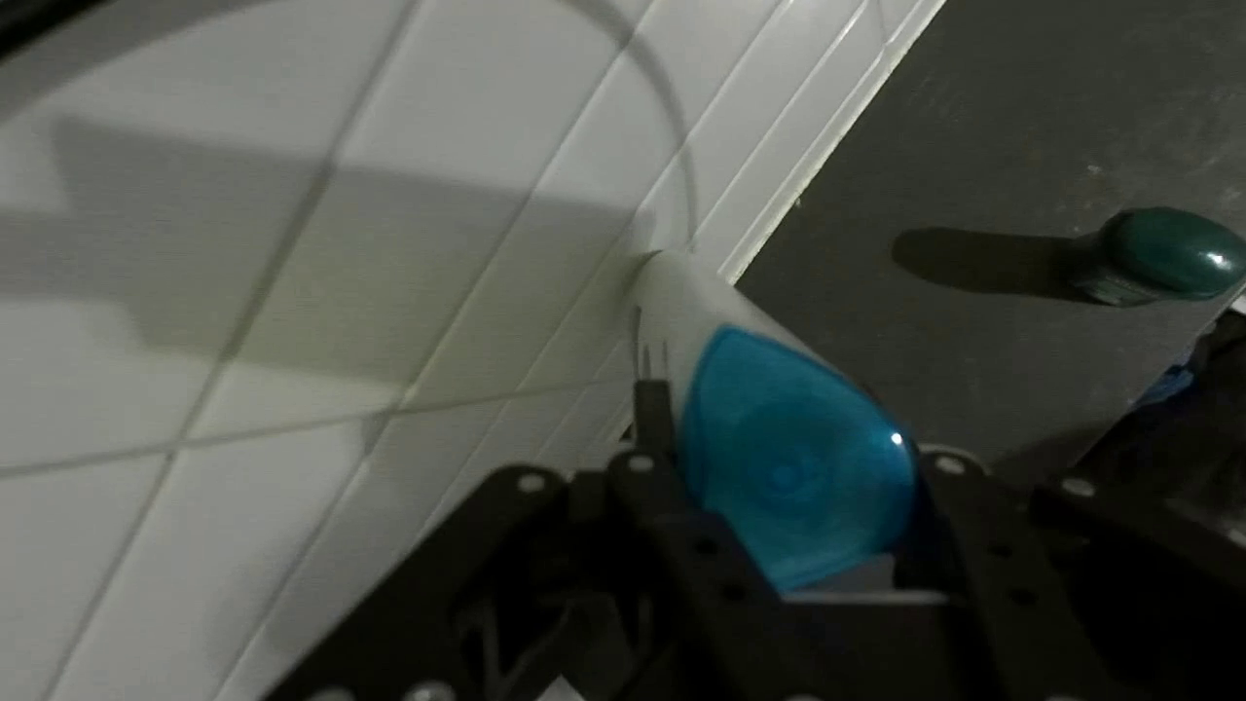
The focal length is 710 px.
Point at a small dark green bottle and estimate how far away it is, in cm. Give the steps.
Pixel: (1161, 254)
Edges: (1150, 207), (1159, 299)
Apparent span = √((1159 − 1150)² + (299 − 207)²) = 92 px
True span ≈ 3.5 cm
Distance = focal length × true span / apparent span = 710 × 3.5 / 92 = 27.0 cm
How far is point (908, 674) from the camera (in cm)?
8.3
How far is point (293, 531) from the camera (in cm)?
24.8
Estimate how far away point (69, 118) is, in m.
0.113
